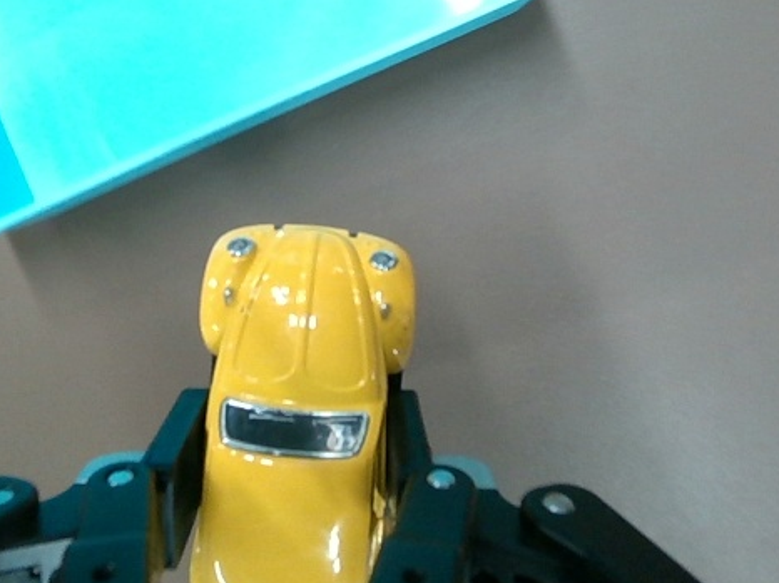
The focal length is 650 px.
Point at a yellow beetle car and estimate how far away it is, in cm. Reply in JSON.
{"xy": [300, 440], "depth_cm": 13.0}
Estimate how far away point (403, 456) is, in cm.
12.8
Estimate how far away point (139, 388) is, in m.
0.387
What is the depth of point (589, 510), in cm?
10.7
